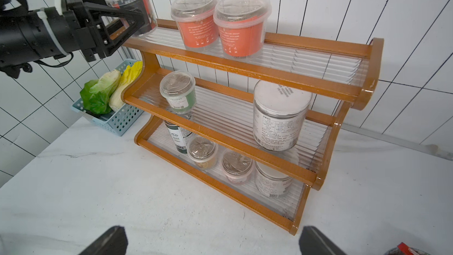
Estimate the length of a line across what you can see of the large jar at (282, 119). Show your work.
True size ≈ 7.6 cm
Opposite edges: (253, 112), (302, 124)
Size in the image = sqrt((302 - 253)^2 + (124 - 112)^2) = 50 px
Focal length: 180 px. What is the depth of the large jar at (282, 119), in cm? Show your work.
Depth = focal length * true size / size in the image = 180 * 7.6 / 50 = 27.4 cm
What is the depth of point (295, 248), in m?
0.373
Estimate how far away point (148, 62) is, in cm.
51.0
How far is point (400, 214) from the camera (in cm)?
38.0
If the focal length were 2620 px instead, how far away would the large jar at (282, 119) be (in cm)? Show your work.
Depth = focal length * true size / size in the image = 2620 * 7.6 / 50 = 398.2 cm
